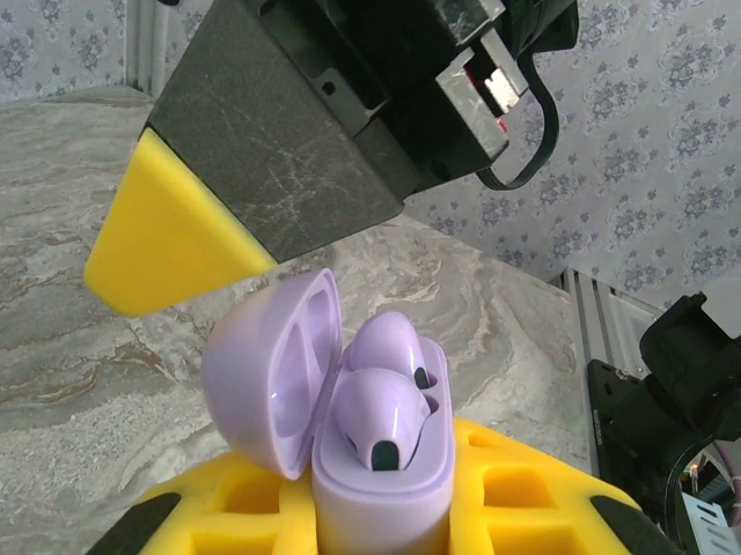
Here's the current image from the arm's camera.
### Is the measured width of the seated earbud near (382, 413) below 3 centimeters? Answer yes or no.
yes

### From the lilac charging case near (296, 422), in which camera directions and by how much does the seated earbud near (382, 413) lie? Left/right, up/down, forward/back please. Answer in cm.
1.3 centimeters to the right, 0.3 centimeters up, 0.6 centimeters back

